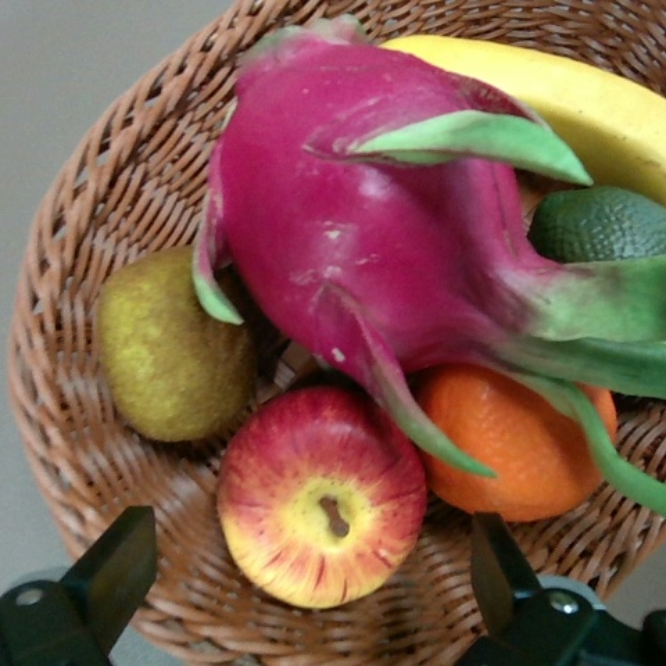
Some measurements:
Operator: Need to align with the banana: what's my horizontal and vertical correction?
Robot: Right: 12.4 centimetres and up: 13.7 centimetres.
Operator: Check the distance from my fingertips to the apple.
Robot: 1.9 centimetres.
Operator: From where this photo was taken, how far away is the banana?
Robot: 21.1 centimetres.
